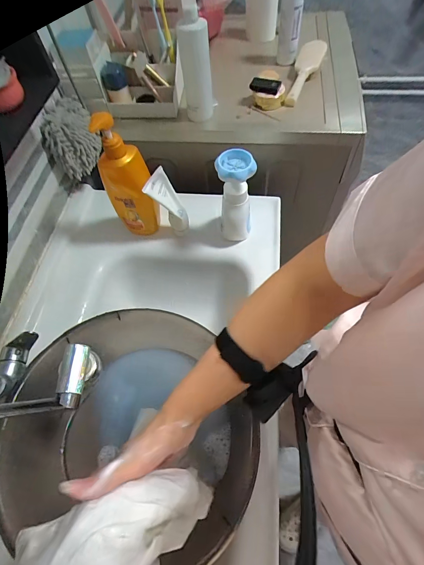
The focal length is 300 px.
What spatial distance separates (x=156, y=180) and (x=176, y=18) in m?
0.370

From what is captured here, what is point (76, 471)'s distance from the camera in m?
0.510

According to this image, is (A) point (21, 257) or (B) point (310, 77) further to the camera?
(B) point (310, 77)

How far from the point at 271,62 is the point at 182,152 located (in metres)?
0.316

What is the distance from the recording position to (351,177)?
29.81 inches

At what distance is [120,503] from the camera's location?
27.9 centimetres

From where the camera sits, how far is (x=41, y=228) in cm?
62.9

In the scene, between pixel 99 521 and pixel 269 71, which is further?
pixel 269 71

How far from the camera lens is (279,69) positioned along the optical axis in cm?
76.3

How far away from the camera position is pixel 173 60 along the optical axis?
2.231ft

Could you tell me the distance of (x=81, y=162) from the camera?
65.4 centimetres

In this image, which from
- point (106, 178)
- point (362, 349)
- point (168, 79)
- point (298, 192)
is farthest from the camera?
point (298, 192)

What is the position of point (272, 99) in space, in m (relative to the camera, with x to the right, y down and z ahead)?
(0.135, -0.405, 0.673)

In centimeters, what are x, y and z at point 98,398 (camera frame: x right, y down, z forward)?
(-21.5, 22.0, 57.4)

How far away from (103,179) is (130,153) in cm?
7.1

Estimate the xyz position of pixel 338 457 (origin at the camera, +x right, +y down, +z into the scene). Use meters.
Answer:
(0.140, 0.194, 0.335)

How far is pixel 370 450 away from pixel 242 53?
94.8cm

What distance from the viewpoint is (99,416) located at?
56.6cm

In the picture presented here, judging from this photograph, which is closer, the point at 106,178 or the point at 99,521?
the point at 99,521

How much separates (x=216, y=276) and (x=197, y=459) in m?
0.363

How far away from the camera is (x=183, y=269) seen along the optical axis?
687mm

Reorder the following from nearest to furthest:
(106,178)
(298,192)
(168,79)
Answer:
(106,178) → (168,79) → (298,192)

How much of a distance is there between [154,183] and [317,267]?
394 millimetres
